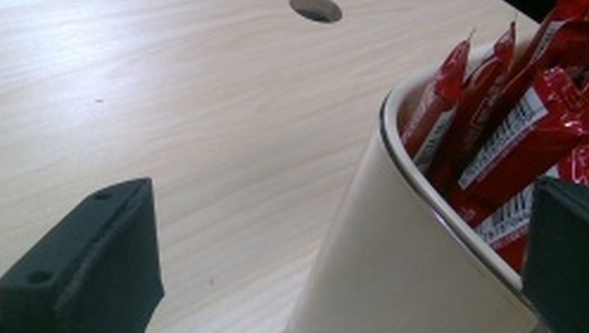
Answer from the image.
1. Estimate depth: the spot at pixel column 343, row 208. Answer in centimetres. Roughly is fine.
Approximately 17 centimetres.
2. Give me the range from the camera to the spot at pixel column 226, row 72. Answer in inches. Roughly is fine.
It's about 14 inches away.
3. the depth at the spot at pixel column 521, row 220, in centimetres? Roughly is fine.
The camera is 12 centimetres from the spot at pixel column 521, row 220.
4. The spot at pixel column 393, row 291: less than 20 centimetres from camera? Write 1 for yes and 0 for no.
1
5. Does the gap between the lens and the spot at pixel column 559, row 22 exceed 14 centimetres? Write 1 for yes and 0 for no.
1
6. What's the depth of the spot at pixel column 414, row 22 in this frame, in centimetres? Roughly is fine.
Roughly 49 centimetres.
